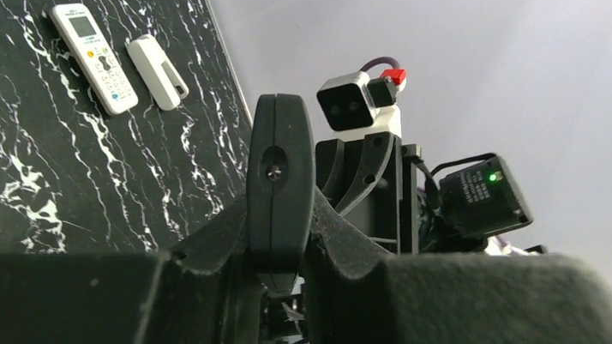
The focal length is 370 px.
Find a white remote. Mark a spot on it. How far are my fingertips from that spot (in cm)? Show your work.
Where the fingertips would meet: pixel (282, 185), depth: about 14.9 cm
White remote: pixel (76, 26), depth: about 41.2 cm
Forward = object depth - fingertip depth = 41.2 - 14.9 = 26.3 cm
Right of the fingertips: about -23.5 cm
Down from the fingertips: about -14.7 cm
Straight-line distance = sqrt(forward^2 + right^2 + down^2) = sqrt(26.3^2 + (-23.5)^2 + (-14.7)^2) = 38.2 cm
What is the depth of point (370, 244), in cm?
8.3
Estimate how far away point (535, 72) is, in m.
0.671
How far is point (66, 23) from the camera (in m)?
0.400
